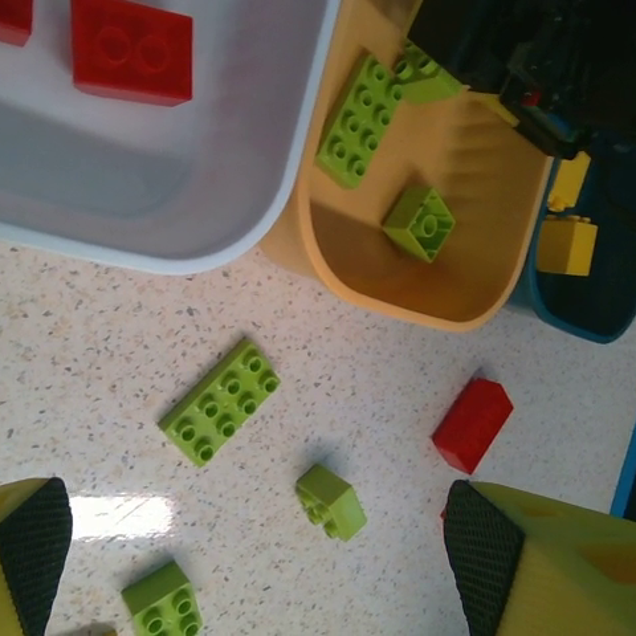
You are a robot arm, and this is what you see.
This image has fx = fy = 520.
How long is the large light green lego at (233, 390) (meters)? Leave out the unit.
0.061

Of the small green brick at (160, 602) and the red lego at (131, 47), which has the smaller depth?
red lego

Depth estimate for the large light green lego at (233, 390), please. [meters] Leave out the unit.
0.264

